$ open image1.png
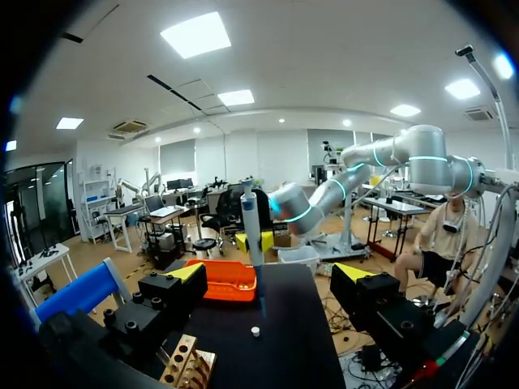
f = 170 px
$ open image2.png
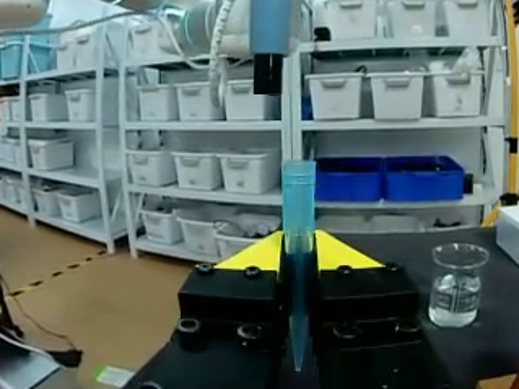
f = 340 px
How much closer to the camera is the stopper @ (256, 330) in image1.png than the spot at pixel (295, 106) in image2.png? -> 140 cm.
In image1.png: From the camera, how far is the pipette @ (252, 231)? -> 28 cm.
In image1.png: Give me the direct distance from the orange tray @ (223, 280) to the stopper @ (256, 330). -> 32 cm.
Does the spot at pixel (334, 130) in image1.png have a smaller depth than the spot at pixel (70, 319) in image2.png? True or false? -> False.
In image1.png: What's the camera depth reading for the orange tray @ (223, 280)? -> 65 cm.
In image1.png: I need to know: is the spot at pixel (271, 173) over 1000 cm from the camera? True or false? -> False.
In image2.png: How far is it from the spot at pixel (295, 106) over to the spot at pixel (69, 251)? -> 202 cm.
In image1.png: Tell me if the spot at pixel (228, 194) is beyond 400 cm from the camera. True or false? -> False.
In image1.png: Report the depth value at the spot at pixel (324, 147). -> 215 cm.
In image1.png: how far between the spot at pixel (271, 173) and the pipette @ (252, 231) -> 505 cm.
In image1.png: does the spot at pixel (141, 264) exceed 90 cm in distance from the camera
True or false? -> True.
